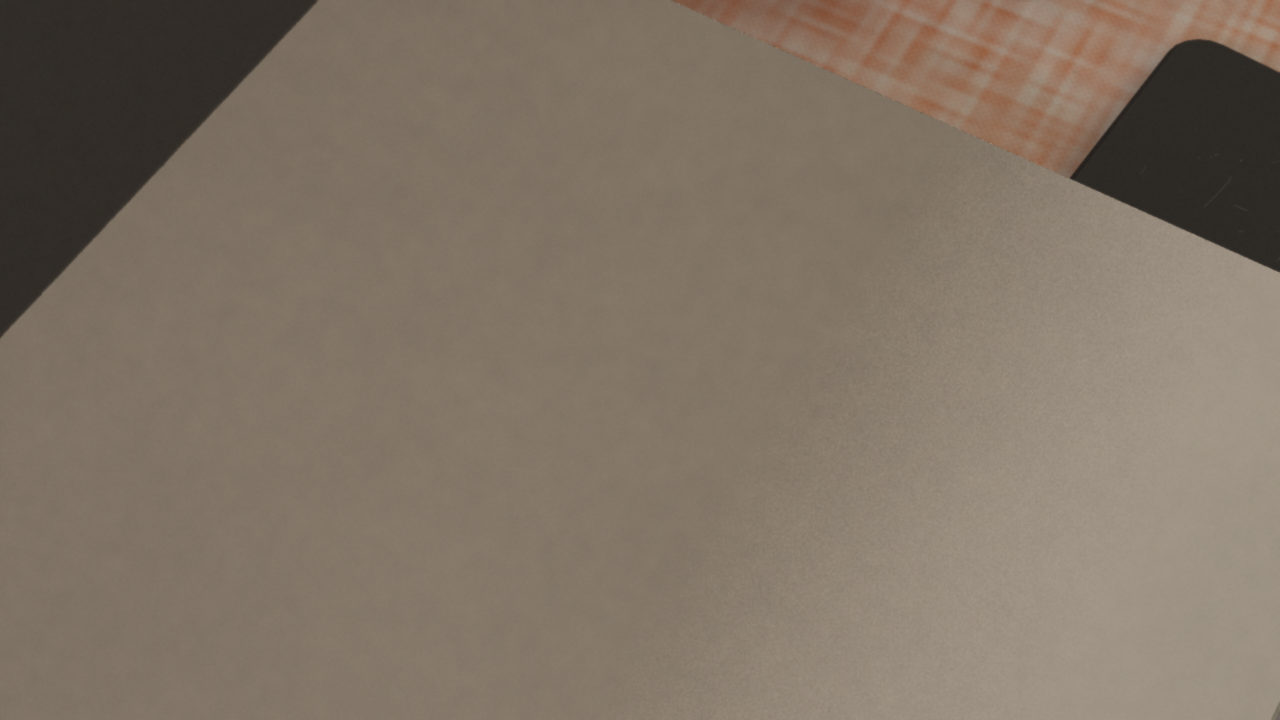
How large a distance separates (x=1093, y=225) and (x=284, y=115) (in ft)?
0.582

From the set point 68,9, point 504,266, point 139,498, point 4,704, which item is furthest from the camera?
point 68,9

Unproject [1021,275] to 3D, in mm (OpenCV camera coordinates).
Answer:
(79, -18, 400)

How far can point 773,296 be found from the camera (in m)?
0.398

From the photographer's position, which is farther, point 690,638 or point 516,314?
point 516,314

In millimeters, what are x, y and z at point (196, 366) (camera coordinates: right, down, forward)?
(-90, 1, 391)

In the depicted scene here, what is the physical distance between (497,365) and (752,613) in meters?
0.074

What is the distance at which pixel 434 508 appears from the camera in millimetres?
373

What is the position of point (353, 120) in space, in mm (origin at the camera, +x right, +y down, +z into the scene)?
(-63, -53, 425)

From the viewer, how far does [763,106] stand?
1.397 feet

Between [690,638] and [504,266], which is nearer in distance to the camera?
[690,638]

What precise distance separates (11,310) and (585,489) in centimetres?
46.4

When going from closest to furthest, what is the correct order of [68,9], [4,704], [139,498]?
1. [4,704]
2. [139,498]
3. [68,9]

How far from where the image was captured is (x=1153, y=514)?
0.370 m

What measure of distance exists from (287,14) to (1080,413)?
1.849 ft

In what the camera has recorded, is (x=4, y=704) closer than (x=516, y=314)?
Yes

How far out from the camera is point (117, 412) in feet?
1.266

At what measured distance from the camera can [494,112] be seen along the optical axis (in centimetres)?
42.6

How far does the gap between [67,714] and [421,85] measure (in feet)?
0.521

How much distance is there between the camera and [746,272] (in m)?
0.402

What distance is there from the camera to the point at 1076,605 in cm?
36.0

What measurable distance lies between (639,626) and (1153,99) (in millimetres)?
208

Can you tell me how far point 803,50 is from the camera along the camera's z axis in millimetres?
498
